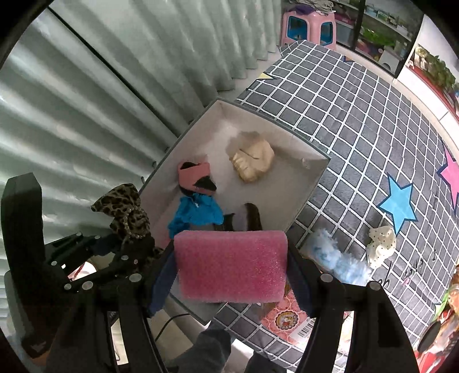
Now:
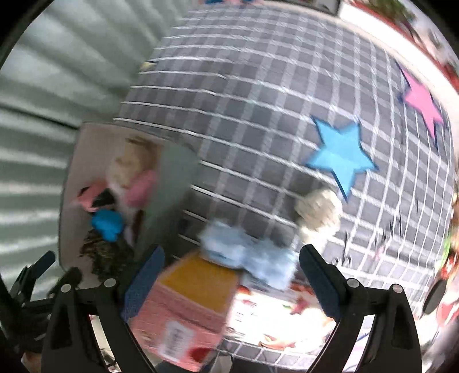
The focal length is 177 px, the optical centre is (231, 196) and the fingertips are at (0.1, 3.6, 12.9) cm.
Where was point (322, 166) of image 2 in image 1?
[387, 210]
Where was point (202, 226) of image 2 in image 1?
[302, 233]
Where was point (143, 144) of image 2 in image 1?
[271, 146]
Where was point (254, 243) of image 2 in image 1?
[343, 254]
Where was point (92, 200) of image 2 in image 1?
[197, 178]
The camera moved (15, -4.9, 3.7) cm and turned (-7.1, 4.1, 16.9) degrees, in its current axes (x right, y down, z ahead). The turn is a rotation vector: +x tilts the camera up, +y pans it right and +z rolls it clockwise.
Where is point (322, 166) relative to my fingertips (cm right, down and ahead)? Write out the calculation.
Match in image 1: (387, 210)
Lens distortion: too large to triangulate
Depth: about 22.5 cm
Right of the camera: about 13.0 cm
Down from the camera: about -4.1 cm
From the fingertips = (right, down, depth) - fingertips = (13.0, -4.1, 22.5) - (0.1, 3.6, 12.9) = (12.9, -7.7, 9.6) cm
Between the fingers? no
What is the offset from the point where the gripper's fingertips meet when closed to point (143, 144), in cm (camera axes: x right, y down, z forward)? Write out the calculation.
Match in image 1: (271, 146)
Lens distortion: too large to triangulate
Depth: about 23.8 cm
Right of the camera: about -13.4 cm
Down from the camera: about -7.9 cm
From the fingertips = (right, down, depth) - fingertips = (-13.4, -7.9, 23.8) - (0.1, 3.6, 12.9) = (-13.5, -11.5, 10.9) cm
Between the fingers? no
